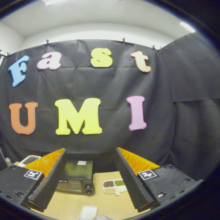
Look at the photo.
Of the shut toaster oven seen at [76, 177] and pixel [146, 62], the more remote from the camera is pixel [146, 62].
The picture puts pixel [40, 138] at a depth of 585 millimetres.
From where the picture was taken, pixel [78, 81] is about 697 millimetres away.
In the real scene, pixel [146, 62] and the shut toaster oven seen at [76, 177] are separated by 1163 millimetres, point to point.
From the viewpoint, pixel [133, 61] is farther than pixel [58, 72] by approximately 151 millimetres.
